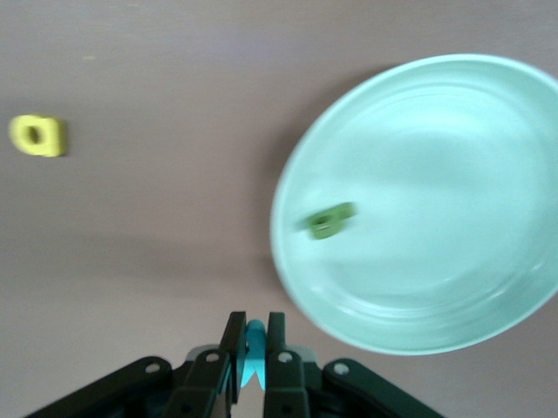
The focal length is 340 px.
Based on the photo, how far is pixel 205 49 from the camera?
0.19m

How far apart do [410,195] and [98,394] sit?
19.6 cm

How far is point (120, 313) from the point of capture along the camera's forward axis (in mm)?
261

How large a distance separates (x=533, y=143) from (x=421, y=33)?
0.10 meters

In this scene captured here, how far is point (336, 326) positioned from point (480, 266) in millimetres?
112

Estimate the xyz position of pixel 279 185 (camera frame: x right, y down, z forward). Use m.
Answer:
(-0.001, -0.017, 0.224)

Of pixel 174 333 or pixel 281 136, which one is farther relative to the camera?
pixel 174 333

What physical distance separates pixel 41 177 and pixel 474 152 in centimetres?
28.1

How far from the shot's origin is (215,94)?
0.20 m

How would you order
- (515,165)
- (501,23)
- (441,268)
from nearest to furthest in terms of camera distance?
(501,23) < (515,165) < (441,268)

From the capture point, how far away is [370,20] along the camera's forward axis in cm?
18.9

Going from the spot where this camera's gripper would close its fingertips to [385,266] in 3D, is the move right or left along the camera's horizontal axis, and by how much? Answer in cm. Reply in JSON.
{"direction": "right", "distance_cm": 8.5}

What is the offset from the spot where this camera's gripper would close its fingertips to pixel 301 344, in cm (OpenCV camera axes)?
(2.7, 4.9, 10.9)

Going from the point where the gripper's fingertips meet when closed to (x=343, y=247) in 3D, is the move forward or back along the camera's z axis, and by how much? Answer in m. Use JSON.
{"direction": "forward", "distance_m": 0.068}

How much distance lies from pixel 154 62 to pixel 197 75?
0.084 feet

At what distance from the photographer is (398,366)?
282mm

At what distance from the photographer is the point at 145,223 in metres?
0.23

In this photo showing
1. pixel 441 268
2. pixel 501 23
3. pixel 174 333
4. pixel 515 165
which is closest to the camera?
pixel 501 23

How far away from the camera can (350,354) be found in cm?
27.8

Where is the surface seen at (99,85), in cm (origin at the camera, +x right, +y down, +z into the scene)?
(-10.9, -7.5, 20.1)

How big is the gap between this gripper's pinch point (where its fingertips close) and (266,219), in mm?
88

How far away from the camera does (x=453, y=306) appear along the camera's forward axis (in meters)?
0.25

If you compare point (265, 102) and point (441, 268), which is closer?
point (265, 102)

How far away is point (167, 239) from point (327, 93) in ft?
0.48

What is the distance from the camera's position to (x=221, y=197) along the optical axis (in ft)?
0.74

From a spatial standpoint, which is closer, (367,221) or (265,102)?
(265,102)

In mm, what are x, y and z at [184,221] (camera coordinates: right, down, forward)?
(-67, 8, 233)
